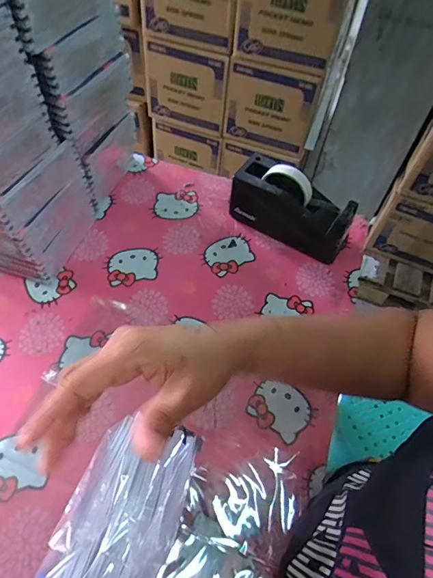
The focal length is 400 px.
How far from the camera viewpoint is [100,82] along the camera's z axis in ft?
1.872

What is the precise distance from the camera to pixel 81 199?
63.5cm

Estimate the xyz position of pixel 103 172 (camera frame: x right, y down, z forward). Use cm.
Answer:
(-19.7, -20.3, 69.3)

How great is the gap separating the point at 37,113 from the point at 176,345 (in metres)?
0.405

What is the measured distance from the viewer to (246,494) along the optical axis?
0.476 meters

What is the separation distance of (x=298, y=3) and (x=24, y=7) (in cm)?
95.6

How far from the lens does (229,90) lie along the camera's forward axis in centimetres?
136.3

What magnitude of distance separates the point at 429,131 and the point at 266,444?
1.145 meters

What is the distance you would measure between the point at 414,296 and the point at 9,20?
1530mm

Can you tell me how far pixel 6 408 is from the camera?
0.511 metres

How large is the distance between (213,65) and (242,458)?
1265 millimetres

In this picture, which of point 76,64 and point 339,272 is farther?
point 339,272

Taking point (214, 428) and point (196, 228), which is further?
point (196, 228)

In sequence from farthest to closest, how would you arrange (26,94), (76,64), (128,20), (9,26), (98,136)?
(128,20) → (98,136) → (76,64) → (26,94) → (9,26)

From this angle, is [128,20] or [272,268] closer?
[272,268]

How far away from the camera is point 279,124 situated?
140.2cm

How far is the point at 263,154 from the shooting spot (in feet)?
5.040

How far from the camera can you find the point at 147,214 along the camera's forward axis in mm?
715

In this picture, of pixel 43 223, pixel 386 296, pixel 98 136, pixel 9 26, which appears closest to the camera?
pixel 9 26

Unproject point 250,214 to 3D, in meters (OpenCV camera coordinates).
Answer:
(0.058, -0.127, 0.683)

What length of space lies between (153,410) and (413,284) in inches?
60.94

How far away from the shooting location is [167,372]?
23.2 cm

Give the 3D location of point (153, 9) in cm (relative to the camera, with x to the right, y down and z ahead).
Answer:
(-20.1, -88.8, 126.4)
